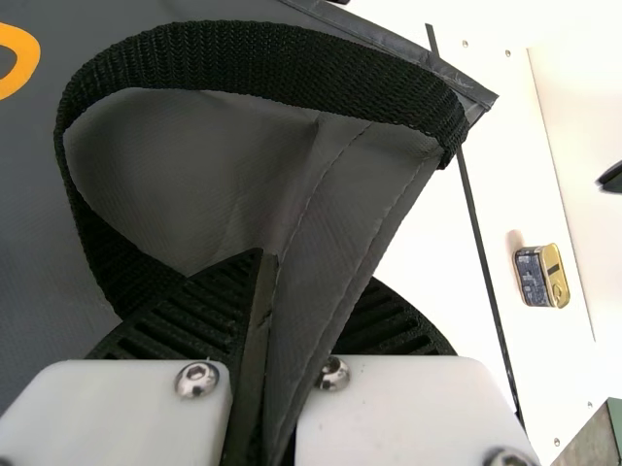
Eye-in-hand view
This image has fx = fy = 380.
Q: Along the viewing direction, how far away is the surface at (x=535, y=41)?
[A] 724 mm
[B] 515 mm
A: [A] 724 mm
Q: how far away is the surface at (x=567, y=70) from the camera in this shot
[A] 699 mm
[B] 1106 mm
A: [A] 699 mm
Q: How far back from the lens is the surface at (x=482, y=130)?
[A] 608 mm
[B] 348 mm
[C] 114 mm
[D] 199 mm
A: [A] 608 mm
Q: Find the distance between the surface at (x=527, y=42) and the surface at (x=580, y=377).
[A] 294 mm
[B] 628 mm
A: [B] 628 mm
